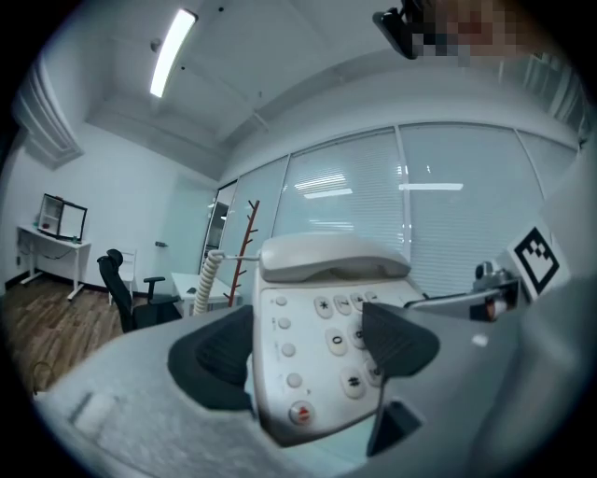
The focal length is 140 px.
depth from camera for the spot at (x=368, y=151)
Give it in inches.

It's 38.3 in away.

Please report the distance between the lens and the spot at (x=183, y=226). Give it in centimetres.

Maybe 223.1 cm.

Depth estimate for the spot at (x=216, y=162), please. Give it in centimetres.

264.9 cm.

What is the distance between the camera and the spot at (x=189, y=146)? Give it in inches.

About 83.6 in from the camera.

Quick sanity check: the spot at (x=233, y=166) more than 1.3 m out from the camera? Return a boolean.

true

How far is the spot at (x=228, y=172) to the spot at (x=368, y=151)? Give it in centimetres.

Just about 265.1 cm.

